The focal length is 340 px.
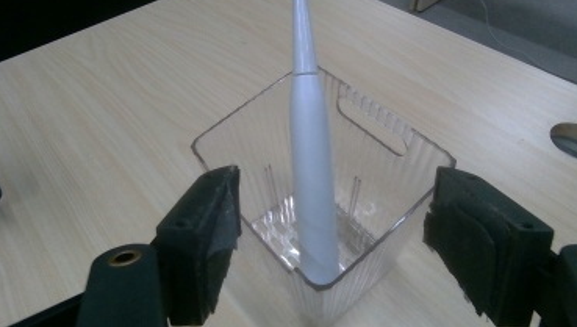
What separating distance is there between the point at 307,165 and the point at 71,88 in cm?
34.1

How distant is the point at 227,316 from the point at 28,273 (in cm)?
15.7

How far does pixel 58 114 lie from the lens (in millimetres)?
370

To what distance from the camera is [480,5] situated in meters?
1.754

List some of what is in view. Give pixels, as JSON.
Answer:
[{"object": "clear plastic bin", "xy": [380, 146]}]

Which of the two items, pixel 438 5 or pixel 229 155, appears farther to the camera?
pixel 438 5

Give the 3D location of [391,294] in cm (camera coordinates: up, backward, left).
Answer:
(-9.1, -23.1, -7.2)

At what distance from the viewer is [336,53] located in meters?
0.409

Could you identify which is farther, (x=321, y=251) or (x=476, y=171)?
(x=476, y=171)

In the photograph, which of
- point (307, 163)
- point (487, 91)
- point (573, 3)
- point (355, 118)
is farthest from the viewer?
point (573, 3)

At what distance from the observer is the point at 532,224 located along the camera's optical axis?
6.6 centimetres

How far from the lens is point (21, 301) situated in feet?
0.817

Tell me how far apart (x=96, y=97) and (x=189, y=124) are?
0.406 ft

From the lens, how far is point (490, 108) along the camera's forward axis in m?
0.337

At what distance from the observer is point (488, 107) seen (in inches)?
13.31

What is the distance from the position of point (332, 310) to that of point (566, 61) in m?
1.809

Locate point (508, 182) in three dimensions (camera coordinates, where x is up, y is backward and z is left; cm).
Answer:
(-1.6, -28.0, -18.9)

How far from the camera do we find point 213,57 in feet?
1.379
